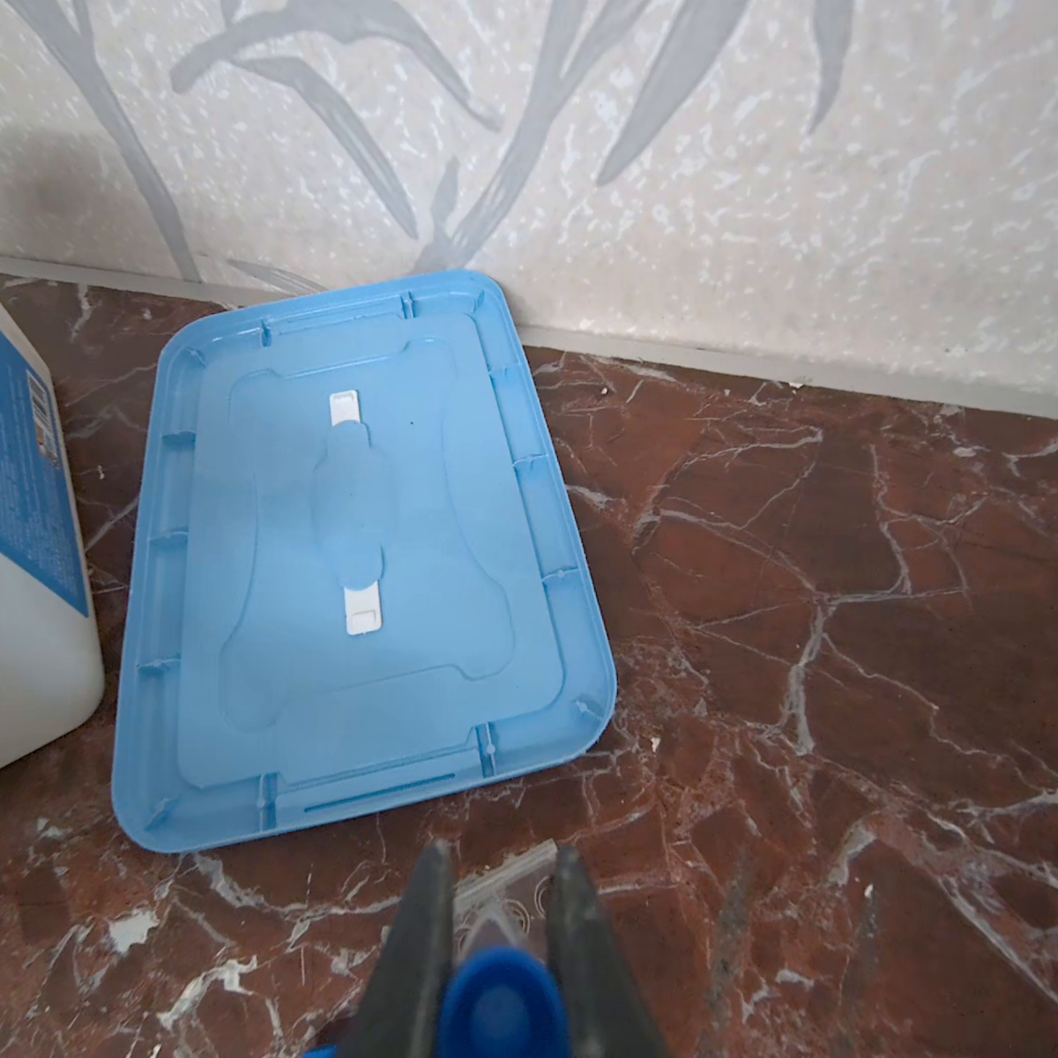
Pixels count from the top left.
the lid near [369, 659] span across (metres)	0.250
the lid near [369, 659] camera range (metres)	0.314
